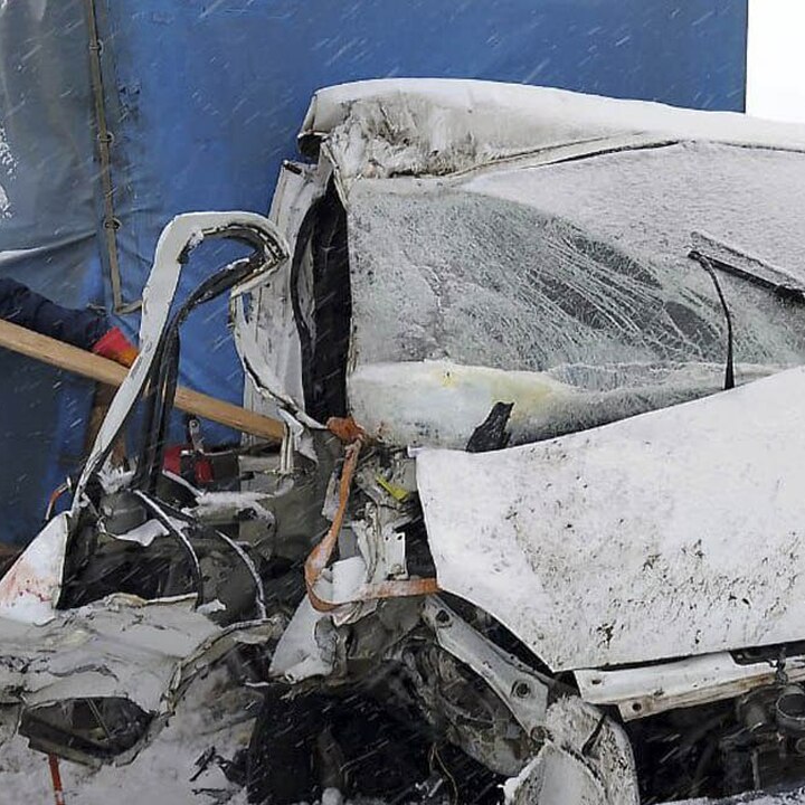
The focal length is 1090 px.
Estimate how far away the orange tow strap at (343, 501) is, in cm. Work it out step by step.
Edges: (357, 428), (357, 602)
True size ≈ 35.3 cm
Size in pixels = 602 − 428 = 174 px
Distance from the camera = focal length × true size ÷ size in pixels = 1090 × 35.3 ÷ 174 = 221.1 cm
